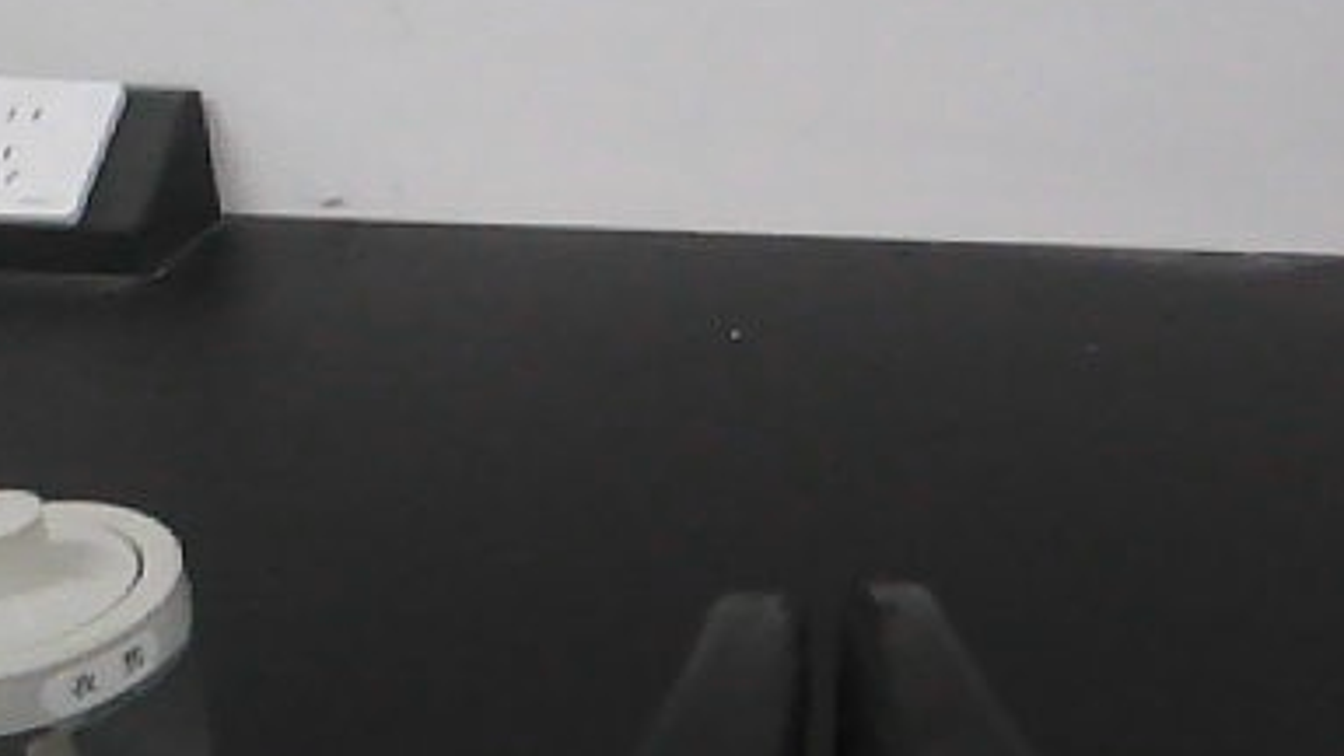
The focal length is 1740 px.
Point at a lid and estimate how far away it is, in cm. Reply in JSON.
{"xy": [15, 614], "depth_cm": 40.7}
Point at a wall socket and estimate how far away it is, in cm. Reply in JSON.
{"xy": [15, 148], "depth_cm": 83.0}
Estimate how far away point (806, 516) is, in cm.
61.2
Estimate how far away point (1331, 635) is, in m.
0.554
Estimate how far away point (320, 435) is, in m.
0.665
